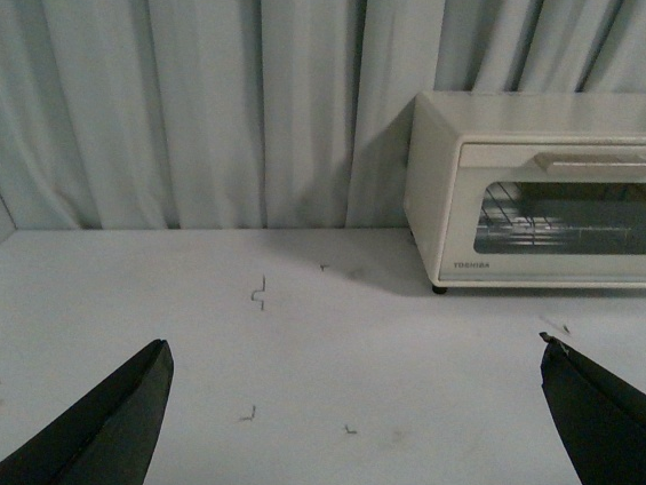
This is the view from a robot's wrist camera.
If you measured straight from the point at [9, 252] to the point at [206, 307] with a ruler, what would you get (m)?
0.302 meters
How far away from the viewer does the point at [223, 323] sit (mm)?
497 millimeters
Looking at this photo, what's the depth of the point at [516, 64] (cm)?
58.2 centimeters
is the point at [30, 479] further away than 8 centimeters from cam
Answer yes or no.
no
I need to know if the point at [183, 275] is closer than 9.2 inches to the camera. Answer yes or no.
no
